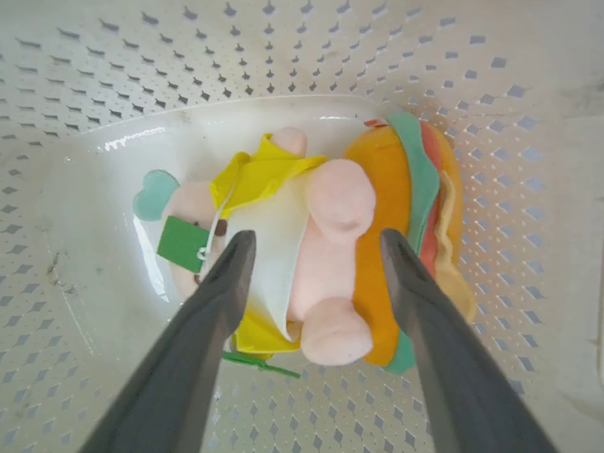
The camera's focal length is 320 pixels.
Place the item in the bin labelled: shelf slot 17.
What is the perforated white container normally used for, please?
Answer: It is normally used for holding or carrying things such as laundry or household items.
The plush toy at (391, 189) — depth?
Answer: roughly 13.9cm
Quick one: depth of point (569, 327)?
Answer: roughly 11.4cm
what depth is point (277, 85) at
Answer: roughly 18.2cm
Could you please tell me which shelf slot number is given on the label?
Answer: The label gives shelf slot 17.
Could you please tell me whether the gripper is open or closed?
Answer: It is open.
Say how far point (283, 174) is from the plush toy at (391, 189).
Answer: roughly 5.0cm
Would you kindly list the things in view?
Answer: Soft toys, a white perforated basket and two dark gripper fingers.
